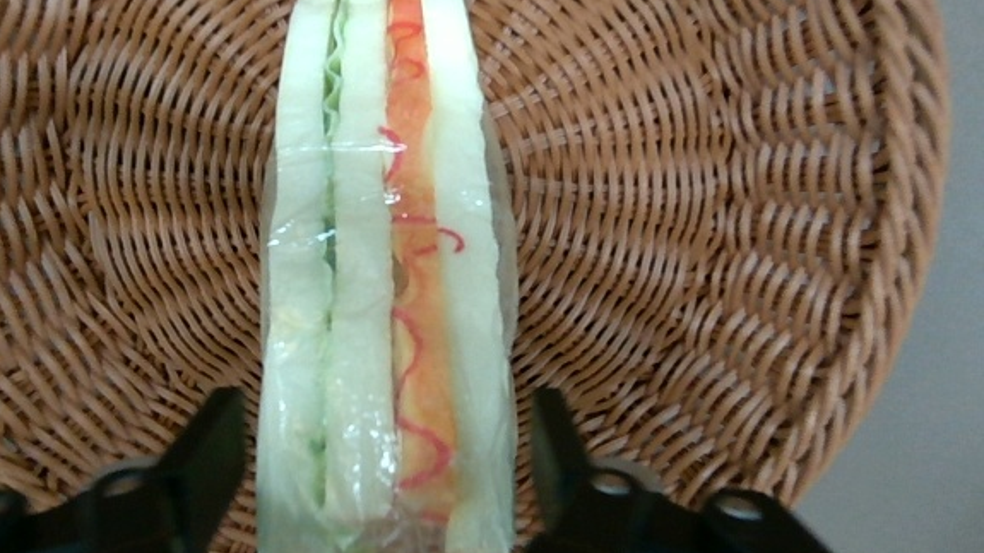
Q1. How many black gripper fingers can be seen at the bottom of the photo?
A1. There are two black gripper fingers.

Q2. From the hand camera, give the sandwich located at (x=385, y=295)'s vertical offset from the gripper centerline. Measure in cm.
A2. up by 3.8

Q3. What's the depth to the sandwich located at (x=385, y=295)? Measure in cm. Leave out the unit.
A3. 13.3

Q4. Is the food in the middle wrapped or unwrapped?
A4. It is wrapped in clear plastic.

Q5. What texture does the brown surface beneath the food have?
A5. A woven wicker texture

